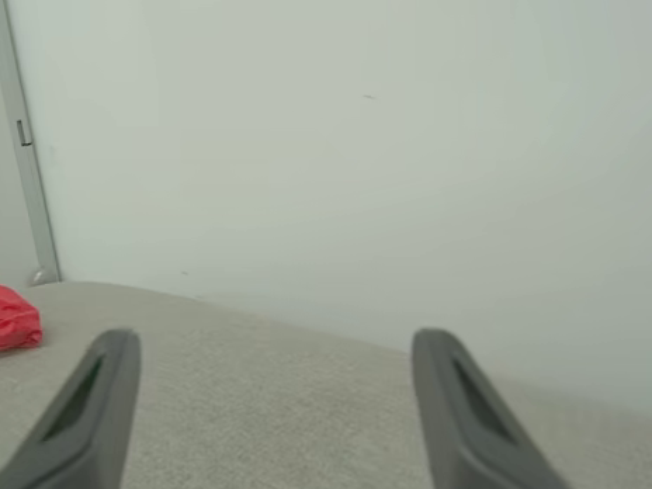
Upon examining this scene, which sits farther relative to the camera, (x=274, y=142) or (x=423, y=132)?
(x=274, y=142)

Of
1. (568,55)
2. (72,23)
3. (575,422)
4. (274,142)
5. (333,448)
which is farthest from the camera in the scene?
(72,23)

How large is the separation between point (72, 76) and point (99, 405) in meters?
0.89

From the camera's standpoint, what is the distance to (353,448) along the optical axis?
0.36 meters

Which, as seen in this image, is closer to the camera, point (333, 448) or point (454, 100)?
point (333, 448)

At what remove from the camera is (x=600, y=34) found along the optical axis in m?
0.54

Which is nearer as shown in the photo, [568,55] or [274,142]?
[568,55]

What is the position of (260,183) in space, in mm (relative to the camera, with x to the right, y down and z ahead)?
(-73, -67, 759)

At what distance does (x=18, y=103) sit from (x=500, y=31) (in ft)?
2.21

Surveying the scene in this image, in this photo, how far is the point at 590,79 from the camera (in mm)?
554

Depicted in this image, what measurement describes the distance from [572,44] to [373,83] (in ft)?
0.58

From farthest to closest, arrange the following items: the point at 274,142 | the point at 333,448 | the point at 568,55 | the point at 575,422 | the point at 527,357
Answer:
1. the point at 274,142
2. the point at 527,357
3. the point at 568,55
4. the point at 575,422
5. the point at 333,448

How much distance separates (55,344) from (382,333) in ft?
1.12

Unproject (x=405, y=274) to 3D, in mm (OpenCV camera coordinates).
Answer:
(78, 31, 686)

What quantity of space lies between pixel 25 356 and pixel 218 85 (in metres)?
0.39

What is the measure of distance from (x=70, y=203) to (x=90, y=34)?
24.2 cm

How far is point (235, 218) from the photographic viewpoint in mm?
794

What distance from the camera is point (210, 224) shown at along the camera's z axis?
818mm

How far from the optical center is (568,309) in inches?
23.81

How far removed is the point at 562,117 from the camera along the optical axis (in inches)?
22.50

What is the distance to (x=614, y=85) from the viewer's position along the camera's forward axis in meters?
0.55

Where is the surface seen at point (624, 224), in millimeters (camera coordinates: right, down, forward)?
(235, -15, 564)

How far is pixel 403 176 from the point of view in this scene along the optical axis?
0.66 meters
